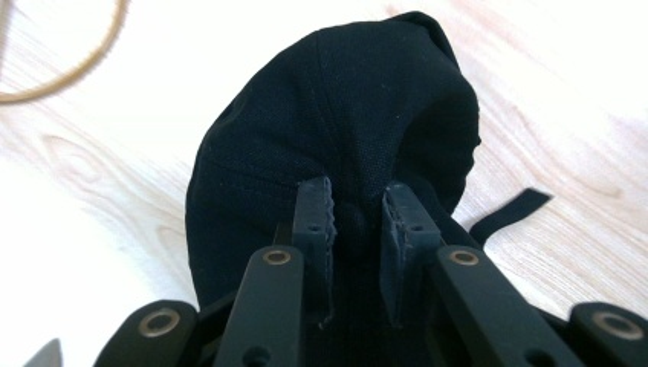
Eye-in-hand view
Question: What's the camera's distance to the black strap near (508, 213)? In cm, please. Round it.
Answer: 23 cm

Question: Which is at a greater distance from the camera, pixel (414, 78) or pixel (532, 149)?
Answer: pixel (532, 149)

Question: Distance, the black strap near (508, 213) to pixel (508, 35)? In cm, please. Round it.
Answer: 13 cm

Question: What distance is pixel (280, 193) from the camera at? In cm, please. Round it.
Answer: 12 cm

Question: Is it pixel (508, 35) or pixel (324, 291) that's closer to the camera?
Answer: pixel (324, 291)

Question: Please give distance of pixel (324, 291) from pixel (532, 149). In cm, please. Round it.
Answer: 22 cm

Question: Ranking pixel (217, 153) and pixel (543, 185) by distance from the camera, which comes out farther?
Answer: pixel (543, 185)

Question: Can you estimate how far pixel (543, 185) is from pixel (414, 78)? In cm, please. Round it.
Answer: 17 cm

